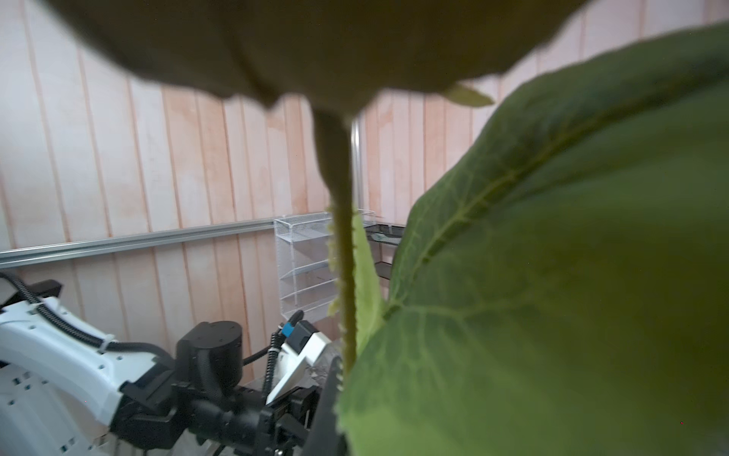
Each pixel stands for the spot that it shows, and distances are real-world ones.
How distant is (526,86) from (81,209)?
2.635 ft

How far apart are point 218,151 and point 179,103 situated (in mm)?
137

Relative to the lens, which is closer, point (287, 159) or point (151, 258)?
point (151, 258)

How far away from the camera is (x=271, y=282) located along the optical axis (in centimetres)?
83.5

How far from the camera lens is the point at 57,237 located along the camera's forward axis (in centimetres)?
54.1

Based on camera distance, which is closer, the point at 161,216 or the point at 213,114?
the point at 161,216

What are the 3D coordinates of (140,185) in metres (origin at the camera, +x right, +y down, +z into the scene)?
(-0.503, -0.087, 0.622)

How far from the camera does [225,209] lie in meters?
0.74

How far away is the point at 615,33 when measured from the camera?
1.478ft

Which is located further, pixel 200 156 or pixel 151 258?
pixel 200 156

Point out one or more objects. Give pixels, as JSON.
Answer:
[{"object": "broad leaf", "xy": [552, 276]}]

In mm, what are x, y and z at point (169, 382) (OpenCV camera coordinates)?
(-222, 187, 319)

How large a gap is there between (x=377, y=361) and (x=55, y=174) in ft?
2.60

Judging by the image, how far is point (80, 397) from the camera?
29.8 cm

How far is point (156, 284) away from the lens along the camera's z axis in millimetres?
653

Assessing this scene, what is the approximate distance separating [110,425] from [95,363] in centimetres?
6.8

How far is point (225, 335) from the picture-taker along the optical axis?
31.2 centimetres

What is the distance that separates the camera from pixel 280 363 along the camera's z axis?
0.31 m
